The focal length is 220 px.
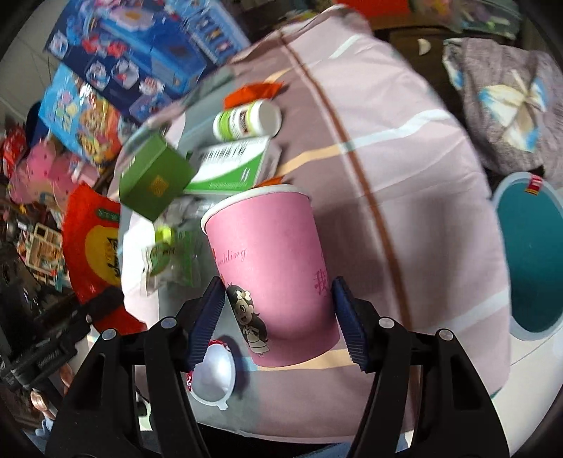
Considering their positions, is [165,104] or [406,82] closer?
[406,82]

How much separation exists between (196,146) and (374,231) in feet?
1.123

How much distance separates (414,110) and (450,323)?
21.7cm

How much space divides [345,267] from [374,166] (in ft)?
0.350

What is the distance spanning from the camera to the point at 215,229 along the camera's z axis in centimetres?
10.5

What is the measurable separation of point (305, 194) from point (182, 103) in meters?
0.494

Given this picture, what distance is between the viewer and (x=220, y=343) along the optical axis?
0.192 meters

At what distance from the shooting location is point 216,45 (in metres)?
0.345

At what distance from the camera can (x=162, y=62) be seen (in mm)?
348

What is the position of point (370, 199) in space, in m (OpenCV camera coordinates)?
(0.086, -0.026, 0.188)

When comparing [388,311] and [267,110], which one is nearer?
[388,311]

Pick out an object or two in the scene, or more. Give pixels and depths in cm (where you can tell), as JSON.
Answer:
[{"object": "teal bin", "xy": [531, 261]}, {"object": "pink cup", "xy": [270, 268], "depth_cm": 9.4}]

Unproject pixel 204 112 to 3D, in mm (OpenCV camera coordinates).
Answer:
(-163, -254, 410)

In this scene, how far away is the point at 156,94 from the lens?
431 millimetres

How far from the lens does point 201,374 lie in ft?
0.613

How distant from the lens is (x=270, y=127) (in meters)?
0.267

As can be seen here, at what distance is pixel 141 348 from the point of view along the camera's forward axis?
0.062 m

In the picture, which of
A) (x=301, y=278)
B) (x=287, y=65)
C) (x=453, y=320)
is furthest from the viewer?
(x=287, y=65)
